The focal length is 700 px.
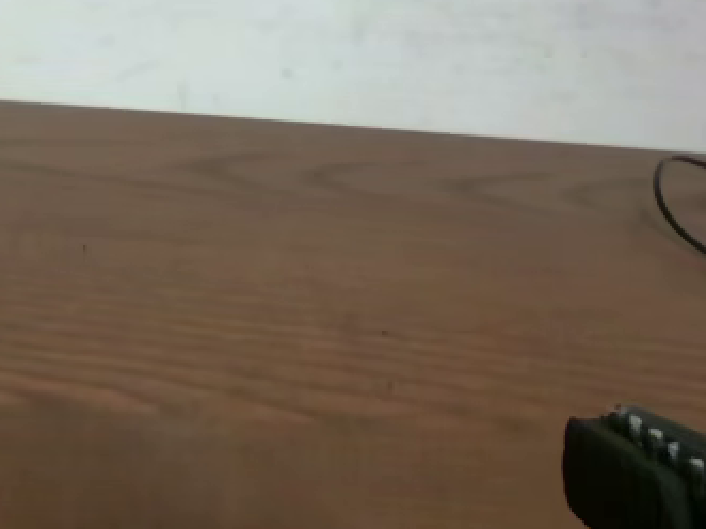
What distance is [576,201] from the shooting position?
0.59m

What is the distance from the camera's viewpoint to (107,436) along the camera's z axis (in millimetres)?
299

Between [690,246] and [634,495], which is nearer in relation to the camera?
[634,495]

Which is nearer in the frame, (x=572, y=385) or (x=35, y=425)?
(x=35, y=425)

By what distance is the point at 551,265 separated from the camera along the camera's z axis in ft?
1.62

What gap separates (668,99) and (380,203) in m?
0.31

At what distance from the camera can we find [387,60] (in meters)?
0.60

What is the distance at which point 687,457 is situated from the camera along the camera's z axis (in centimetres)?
9.2

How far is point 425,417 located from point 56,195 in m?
0.29

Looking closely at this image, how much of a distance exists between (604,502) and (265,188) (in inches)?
16.99

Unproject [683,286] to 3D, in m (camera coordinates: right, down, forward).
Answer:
(0.220, 0.015, 0.505)

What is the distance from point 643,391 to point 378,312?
0.481 ft

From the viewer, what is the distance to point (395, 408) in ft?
1.16

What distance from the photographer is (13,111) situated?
1.828ft

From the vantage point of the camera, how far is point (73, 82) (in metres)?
0.57

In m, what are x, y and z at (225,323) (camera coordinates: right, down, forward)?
(-0.072, 0.033, 0.379)

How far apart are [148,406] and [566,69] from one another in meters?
0.48

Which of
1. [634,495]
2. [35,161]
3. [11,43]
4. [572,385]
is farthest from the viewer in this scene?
[11,43]

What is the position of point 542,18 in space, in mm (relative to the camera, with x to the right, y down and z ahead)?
(156, -206, 599)

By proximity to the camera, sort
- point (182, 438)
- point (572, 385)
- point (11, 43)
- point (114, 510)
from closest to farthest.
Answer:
point (114, 510)
point (182, 438)
point (572, 385)
point (11, 43)

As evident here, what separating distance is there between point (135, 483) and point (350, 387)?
0.393 ft

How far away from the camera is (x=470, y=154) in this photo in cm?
63.7

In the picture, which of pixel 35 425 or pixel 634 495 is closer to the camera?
pixel 634 495
